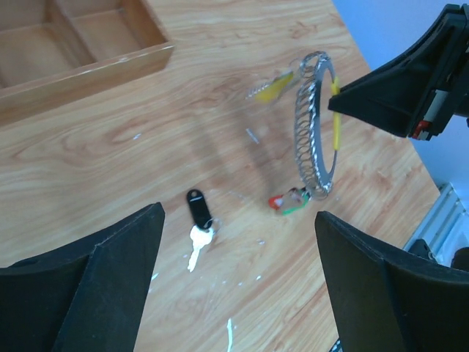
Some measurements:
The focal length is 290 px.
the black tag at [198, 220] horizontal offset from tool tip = 4.8 cm to the left.
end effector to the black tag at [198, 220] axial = 9.0 cm.
